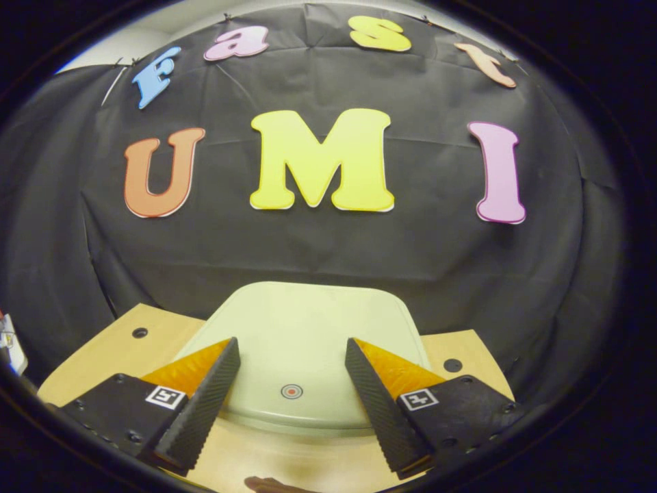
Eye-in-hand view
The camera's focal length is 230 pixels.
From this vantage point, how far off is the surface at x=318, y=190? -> That's 49.8 centimeters.
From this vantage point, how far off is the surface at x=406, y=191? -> That's 47.8 centimeters.
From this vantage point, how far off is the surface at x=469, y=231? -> That's 46.2 centimeters.
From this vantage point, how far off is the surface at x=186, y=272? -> That's 54.1 centimeters.
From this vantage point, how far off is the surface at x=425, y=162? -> That's 45.0 centimeters.
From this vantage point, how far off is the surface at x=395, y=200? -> That's 48.8 centimeters.
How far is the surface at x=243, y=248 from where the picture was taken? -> The camera is 53.8 centimeters from the surface at x=243, y=248.
